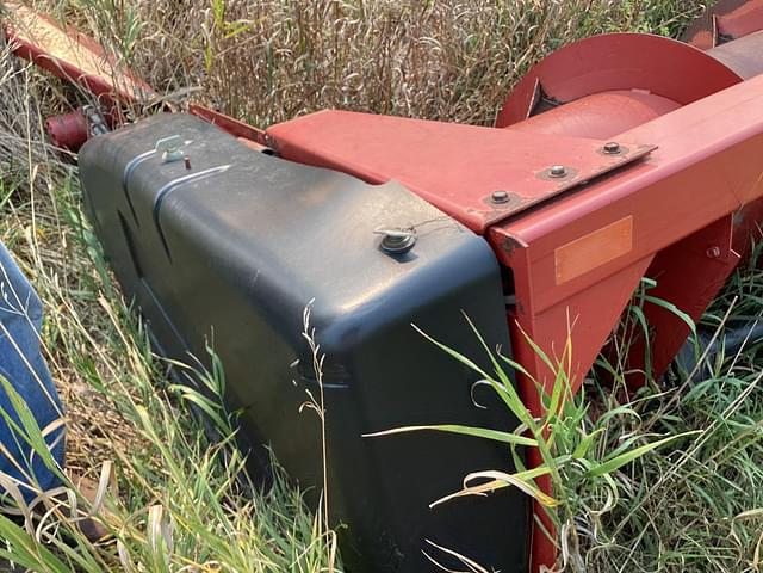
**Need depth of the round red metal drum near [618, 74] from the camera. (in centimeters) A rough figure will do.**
Roughly 249 centimeters from the viewpoint.

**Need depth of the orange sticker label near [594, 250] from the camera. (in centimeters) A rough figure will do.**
Roughly 182 centimeters from the viewpoint.

